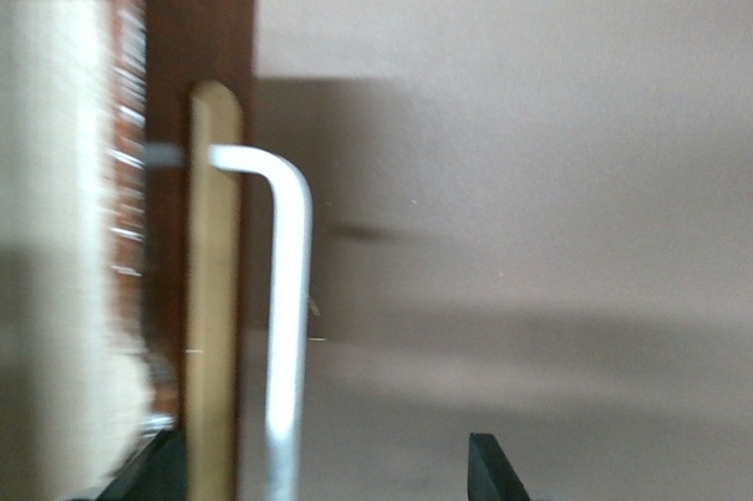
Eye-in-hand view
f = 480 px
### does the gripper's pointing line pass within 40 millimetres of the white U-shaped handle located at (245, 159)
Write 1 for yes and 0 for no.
0

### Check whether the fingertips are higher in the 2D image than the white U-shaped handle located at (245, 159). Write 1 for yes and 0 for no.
0

